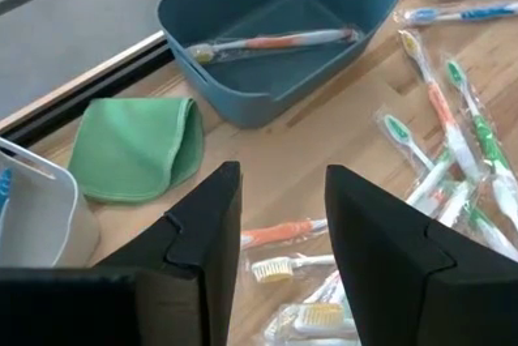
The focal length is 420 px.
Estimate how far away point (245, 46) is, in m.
0.425
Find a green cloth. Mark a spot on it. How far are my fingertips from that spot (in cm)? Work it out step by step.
Where the fingertips would meet: pixel (281, 188), depth ≈ 11.0 cm
Green cloth: pixel (137, 152), depth ≈ 37.0 cm
Ahead = object depth - fingertip depth = 37.0 - 11.0 = 26.0 cm
Right of the fingertips ≈ -10.2 cm
Down from the fingertips ≈ 1.4 cm
Total distance = √(ahead² + right² + down²) = √(26.0² + (-10.2)² + 1.4²) = 28.0 cm
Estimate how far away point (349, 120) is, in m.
0.403
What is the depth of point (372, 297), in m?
0.075
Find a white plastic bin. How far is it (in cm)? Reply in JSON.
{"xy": [50, 229], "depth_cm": 34.0}
